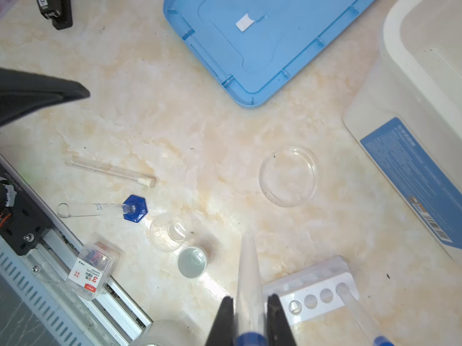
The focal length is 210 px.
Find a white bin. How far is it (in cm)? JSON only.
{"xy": [447, 116], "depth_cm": 16.3}
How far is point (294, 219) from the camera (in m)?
0.34
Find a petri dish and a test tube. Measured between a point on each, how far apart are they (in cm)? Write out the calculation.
Petri dish: at (288, 176), depth ≈ 34.0 cm
Test tube: at (79, 162), depth ≈ 36.5 cm
Difference across the image ≈ 35.8 cm
Depth difference = 36.5 - 34.0 = 2.5 cm
Total distance = √(difference across the image² + depth difference²) = √(35.8² + 2.5²) = 35.9 cm
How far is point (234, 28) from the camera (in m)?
0.36
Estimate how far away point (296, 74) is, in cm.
34.9
